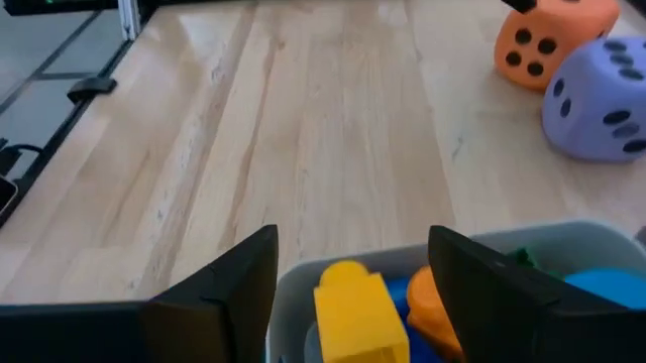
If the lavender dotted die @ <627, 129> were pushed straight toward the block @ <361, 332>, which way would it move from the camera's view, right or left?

Left

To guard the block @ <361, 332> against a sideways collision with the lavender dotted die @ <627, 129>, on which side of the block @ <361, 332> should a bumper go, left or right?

Right

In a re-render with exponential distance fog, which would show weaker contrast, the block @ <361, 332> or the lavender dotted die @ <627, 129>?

The lavender dotted die

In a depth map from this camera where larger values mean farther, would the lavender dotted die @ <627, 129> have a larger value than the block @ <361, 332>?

Yes

